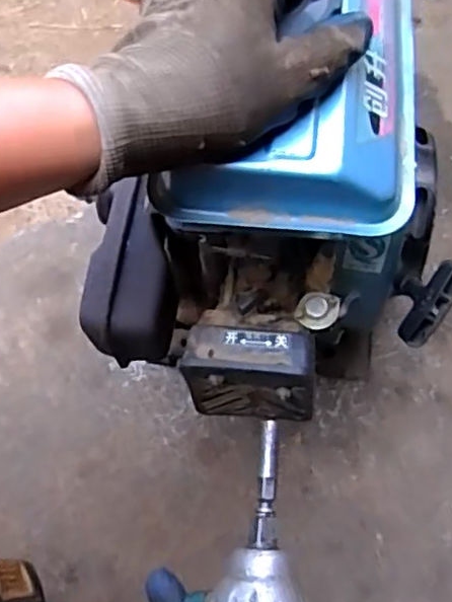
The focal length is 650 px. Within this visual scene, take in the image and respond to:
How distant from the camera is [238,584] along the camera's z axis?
34.8 centimetres

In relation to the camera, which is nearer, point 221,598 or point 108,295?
point 221,598

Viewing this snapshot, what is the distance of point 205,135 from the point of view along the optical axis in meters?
0.28

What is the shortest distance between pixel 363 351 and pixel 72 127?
42.0 centimetres

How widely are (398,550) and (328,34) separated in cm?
42.4

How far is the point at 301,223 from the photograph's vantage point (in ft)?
1.07

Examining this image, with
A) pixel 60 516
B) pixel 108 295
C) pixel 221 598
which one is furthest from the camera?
pixel 60 516

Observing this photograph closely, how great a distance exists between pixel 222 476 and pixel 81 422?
142 mm

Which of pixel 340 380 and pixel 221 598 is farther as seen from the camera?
pixel 340 380

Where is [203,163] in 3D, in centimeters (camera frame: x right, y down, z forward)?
(-1.0, -6.5, 30.8)

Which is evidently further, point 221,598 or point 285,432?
point 285,432

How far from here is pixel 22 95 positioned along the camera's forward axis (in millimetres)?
257

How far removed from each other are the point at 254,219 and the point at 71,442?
1.189ft

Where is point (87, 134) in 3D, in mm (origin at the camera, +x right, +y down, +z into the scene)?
(-54, -66, 259)

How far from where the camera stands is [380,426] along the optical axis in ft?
1.94

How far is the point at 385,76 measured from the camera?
1.128 ft

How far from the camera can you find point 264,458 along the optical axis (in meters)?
0.38

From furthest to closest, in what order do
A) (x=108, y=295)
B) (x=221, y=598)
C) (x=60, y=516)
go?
(x=60, y=516) > (x=108, y=295) > (x=221, y=598)

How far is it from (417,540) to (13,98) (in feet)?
1.55

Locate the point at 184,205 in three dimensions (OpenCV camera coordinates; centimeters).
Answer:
(-2.0, -4.9, 33.2)

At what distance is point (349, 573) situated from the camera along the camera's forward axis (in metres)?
0.54

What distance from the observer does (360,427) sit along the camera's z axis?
591 mm

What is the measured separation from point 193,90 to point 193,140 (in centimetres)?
2.0
